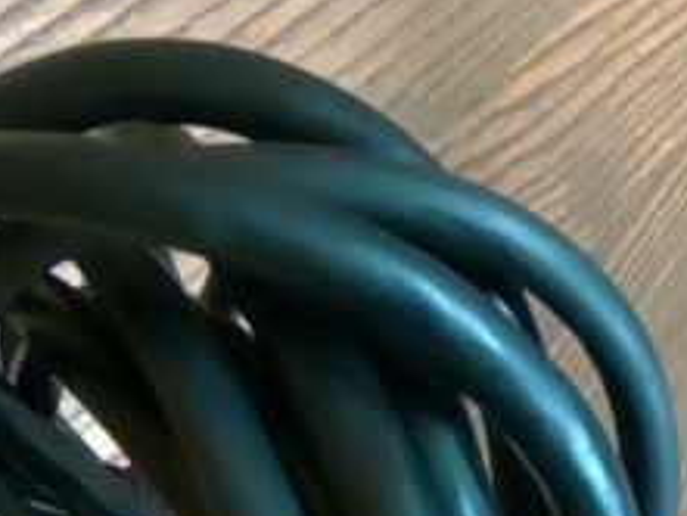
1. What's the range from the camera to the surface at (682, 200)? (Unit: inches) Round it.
17 inches
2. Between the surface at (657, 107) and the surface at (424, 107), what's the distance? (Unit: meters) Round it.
0.14 meters
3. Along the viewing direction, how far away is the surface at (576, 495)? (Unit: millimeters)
66 millimeters
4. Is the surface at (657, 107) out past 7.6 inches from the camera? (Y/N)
Y
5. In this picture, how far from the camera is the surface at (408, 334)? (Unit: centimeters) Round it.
6 centimeters
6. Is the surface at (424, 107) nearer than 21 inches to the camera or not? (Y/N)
Y
